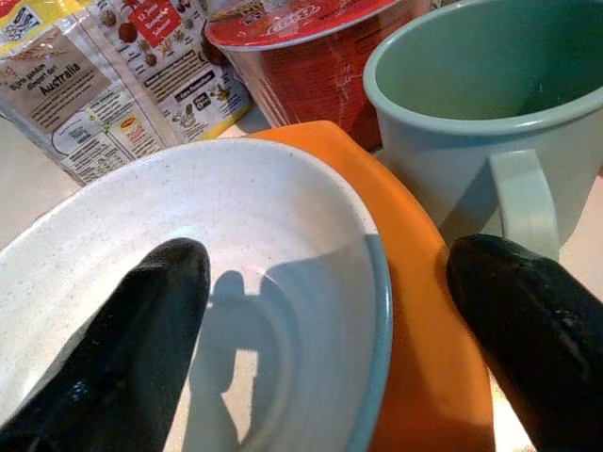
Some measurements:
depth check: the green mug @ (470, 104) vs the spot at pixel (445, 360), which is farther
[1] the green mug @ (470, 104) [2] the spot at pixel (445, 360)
1
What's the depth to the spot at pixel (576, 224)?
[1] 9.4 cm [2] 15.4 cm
2
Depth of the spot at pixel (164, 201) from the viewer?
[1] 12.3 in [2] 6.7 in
2
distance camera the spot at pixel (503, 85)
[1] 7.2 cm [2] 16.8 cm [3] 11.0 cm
2
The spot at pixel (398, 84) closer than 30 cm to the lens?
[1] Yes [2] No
1
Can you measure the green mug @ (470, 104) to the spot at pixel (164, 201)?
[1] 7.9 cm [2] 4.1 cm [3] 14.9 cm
3
